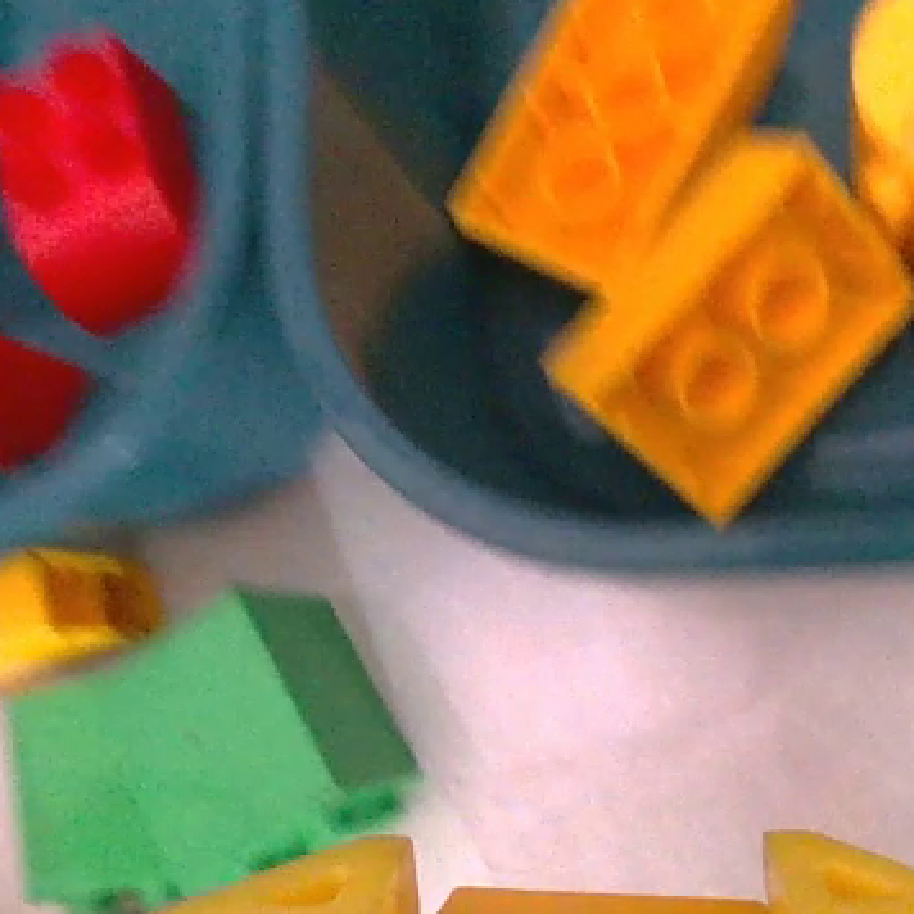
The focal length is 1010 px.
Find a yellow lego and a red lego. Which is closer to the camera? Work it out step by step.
Yellow lego: at (655, 57), depth ≈ 16.2 cm
Red lego: at (91, 139), depth ≈ 19.1 cm
Comparison: 16.2 < 19.1
Closer to the camera: yellow lego
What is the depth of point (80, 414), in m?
0.207
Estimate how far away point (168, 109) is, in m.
0.203
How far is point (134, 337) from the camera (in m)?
0.207
